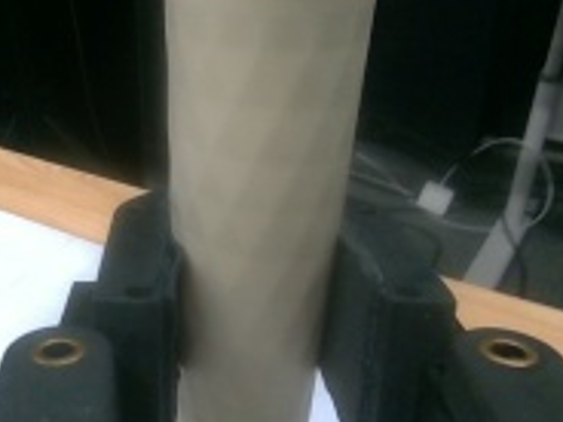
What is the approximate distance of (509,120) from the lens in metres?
1.67

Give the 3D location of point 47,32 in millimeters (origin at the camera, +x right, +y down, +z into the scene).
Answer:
(-524, -401, 1439)

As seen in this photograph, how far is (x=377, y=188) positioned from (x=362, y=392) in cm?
180.0

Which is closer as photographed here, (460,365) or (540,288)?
(460,365)

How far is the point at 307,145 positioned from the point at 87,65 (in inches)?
58.40

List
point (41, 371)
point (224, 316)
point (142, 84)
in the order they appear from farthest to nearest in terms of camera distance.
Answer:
point (142, 84)
point (224, 316)
point (41, 371)

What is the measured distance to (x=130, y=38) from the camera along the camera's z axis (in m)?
1.39

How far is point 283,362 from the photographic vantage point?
9.3 cm

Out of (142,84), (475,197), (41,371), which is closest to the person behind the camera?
(41,371)

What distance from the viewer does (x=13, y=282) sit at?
38.9 cm

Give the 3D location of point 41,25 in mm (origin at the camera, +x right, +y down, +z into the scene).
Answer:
(-536, -414, 1435)

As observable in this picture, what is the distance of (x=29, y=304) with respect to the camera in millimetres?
373

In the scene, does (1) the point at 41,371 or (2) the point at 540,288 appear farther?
(2) the point at 540,288

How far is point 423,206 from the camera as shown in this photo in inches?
68.66

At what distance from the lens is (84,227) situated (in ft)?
1.55

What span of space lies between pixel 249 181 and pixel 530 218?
164.0 cm

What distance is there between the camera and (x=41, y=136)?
1.55 metres

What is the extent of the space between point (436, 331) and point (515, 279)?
5.166ft

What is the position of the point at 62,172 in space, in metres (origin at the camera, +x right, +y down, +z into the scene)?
(-0.184, -0.032, 0.541)

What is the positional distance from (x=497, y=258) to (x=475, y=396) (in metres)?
1.61

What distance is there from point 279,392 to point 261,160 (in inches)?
1.42

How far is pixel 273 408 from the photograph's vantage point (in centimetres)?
9.6

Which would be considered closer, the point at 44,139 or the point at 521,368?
the point at 521,368
